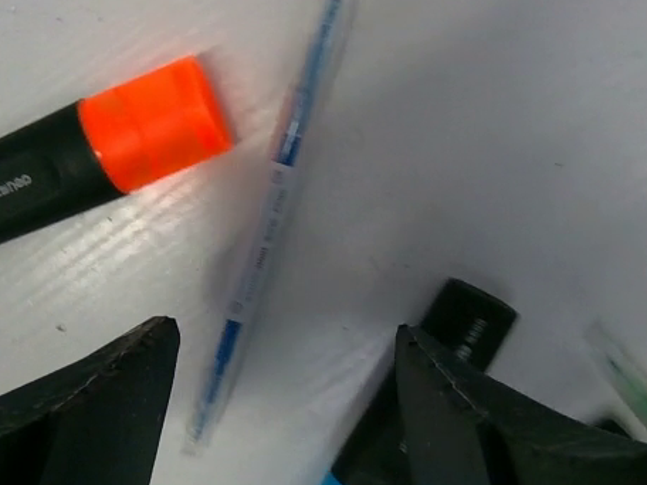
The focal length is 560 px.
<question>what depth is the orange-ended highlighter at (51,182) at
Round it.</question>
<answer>It's roughly 6 inches from the lens.</answer>
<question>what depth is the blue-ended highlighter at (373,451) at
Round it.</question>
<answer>It's roughly 7 inches from the lens.</answer>
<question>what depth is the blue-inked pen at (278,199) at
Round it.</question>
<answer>It's roughly 6 inches from the lens.</answer>
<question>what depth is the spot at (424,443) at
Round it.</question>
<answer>It's roughly 4 inches from the lens.</answer>
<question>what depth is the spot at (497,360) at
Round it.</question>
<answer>It's roughly 7 inches from the lens.</answer>
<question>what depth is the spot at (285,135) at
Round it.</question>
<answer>It's roughly 6 inches from the lens.</answer>
